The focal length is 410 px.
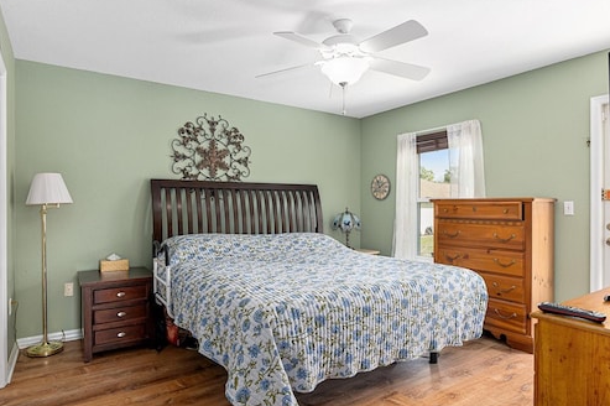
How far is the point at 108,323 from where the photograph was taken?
3.24 m

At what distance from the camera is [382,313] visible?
8.09 ft

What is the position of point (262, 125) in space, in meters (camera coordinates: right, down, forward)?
(-0.50, -0.91, 4.79)

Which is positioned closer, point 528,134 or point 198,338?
point 198,338

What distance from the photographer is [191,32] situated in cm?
295

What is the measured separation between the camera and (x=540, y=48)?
330 centimetres

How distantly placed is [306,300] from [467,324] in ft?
4.65

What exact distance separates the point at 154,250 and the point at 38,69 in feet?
6.13

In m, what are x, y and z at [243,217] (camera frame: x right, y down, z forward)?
(-0.68, 0.16, 4.43)

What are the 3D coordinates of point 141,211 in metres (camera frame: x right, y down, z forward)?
(-1.62, 0.08, 4.00)

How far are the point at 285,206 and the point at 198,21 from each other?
7.98 feet

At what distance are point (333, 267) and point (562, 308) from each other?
210 centimetres

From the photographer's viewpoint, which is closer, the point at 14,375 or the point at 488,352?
the point at 14,375

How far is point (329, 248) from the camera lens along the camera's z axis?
422 centimetres

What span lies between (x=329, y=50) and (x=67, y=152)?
2.54 meters

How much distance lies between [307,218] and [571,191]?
266cm

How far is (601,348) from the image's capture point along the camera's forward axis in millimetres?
1088

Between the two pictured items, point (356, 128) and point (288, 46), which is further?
point (356, 128)

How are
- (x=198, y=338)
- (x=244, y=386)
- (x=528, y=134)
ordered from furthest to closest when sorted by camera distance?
1. (x=528, y=134)
2. (x=198, y=338)
3. (x=244, y=386)

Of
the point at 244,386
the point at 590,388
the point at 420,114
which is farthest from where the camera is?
the point at 420,114

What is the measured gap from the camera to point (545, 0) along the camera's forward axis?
99.6 inches

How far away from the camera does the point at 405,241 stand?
4996 mm

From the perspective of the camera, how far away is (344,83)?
2.83m
